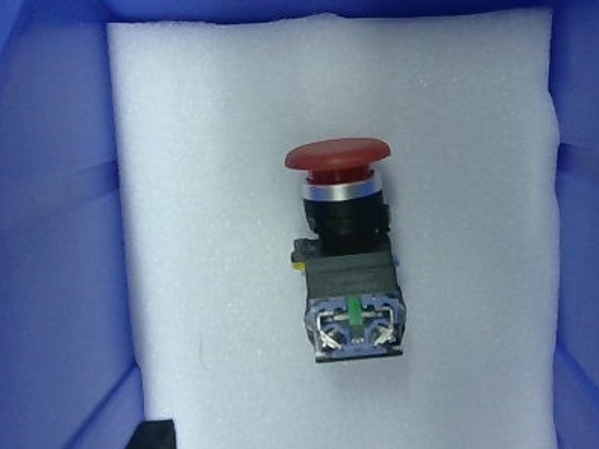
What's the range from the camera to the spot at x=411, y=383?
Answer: Looks like 29.0cm.
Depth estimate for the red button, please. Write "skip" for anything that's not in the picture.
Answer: Somewhere near 25.0cm.
